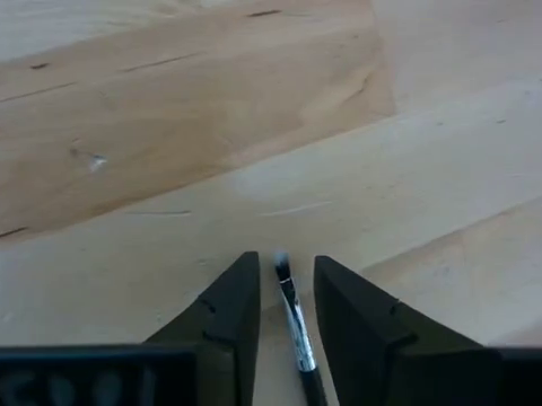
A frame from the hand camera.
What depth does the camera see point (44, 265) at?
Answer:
9.5 cm
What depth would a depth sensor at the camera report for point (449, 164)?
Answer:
12.4 cm
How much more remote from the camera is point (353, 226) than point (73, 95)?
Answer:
2.7 cm
